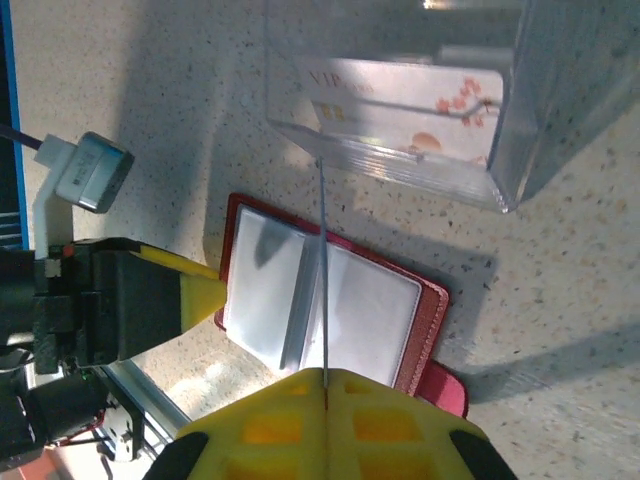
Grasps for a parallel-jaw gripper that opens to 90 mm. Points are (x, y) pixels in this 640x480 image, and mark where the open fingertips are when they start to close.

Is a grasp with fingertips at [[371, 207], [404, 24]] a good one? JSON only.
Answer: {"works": true}

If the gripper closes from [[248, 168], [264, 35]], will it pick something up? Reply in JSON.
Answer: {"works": false, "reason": "misses"}

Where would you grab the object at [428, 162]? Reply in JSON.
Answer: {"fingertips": [[356, 186], [377, 43]]}

